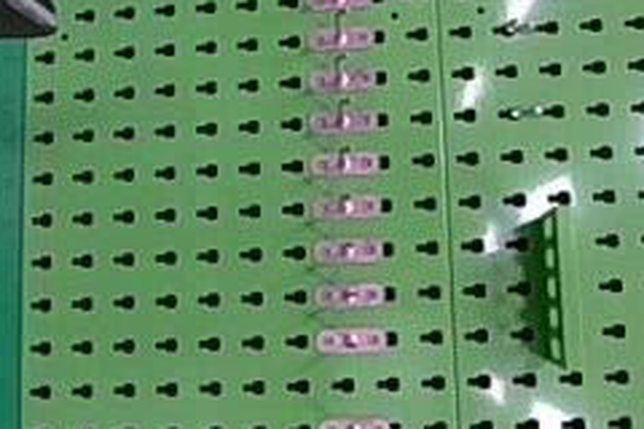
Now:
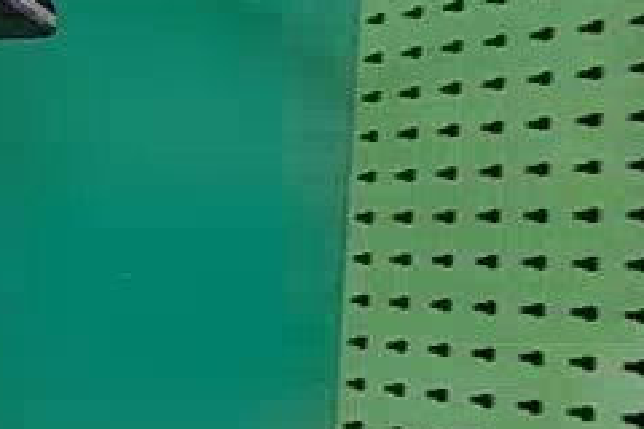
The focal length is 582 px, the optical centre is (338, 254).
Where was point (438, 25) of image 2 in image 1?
[110, 70]
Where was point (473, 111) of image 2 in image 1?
[146, 156]
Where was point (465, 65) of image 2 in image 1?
[137, 111]
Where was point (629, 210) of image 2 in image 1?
[284, 249]
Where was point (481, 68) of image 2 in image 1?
[152, 115]
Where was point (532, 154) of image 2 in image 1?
[202, 198]
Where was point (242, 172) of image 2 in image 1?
out of view
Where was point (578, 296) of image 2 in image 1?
[247, 328]
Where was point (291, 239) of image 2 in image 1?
out of view
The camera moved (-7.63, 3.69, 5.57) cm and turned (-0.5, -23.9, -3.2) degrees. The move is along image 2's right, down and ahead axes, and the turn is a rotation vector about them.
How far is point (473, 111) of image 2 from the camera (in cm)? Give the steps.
Match in image 1: (146, 156)
Lens distortion: small
With the camera's turn undone = (146, 156) rotated by (0.5, 23.9, 3.2) degrees = (401, 152)
Parallax in x = 401 − 473 = -72 px
Pixels from centre = 401 − 338 = 63 px
Depth = (focal length × move right − pixels from centre × move ahead) / parallax = (582 × (-7.63) − 63 × 5.57) / (-72) = (-4440.66 − 350.91) / (-72) = -4791.57 / (-72) = 66.5 cm
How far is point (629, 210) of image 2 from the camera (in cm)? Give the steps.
Match in image 1: (284, 249)
Lens distortion: small
With the camera's turn undone = (284, 249) rotated by (0.5, 23.9, 3.2) degrees = (534, 247)
Parallax in x = 534 − 629 = -95 px
Pixels from centre = 534 − 338 = 196 px
Depth = (focal length × move right − pixels from centre × move ahead) / parallax = (582 × (-7.63) − 196 × 5.57) / (-95) = (-4440.66 − 1091.72) / (-95) = -5532.38 / (-95) = 58.2 cm
